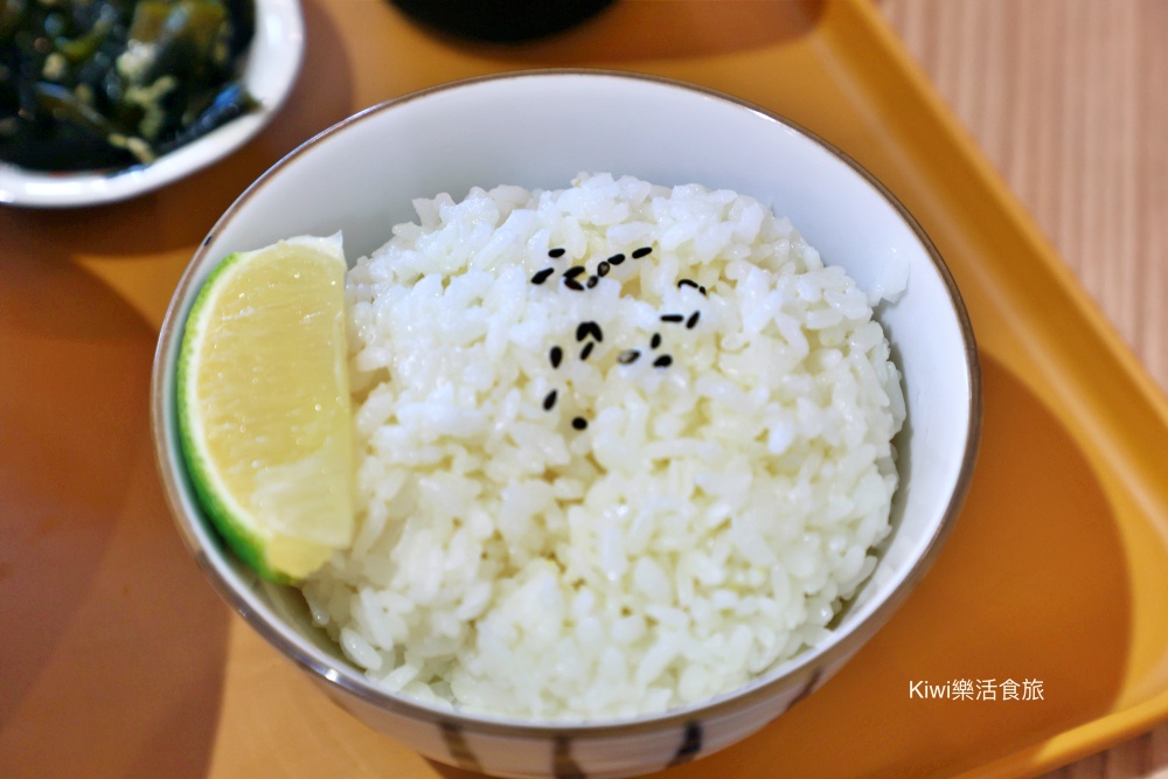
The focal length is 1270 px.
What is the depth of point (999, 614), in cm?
20.8
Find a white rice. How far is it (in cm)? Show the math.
Pixel: (617, 496)
Edges: (313, 609), (869, 310)
Span in the image = sqrt((869 - 313)^2 + (609 - 310)^2) = 631 px
True span: about 9.2 cm
Distance from the camera = focal length * true span / span in the image = 1270 * 9.2 / 631 = 18.5 cm
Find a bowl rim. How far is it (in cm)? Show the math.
Pixel: (554, 728)
Edges: (157, 459), (968, 477)
Span in the image = sqrt((968 - 157)^2 + (477 - 459)^2) = 811 px
True span: about 10.6 cm
Distance from the camera = focal length * true span / span in the image = 1270 * 10.6 / 811 = 16.6 cm
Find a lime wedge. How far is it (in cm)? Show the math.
Pixel: (271, 405)
Edges: (269, 247), (276, 581)
Span in the image = sqrt((276 - 269)^2 + (581 - 247)^2) = 334 px
True span: about 4.7 cm
Distance from the camera = focal length * true span / span in the image = 1270 * 4.7 / 334 = 17.9 cm
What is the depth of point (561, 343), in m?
0.19
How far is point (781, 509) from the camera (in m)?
0.18
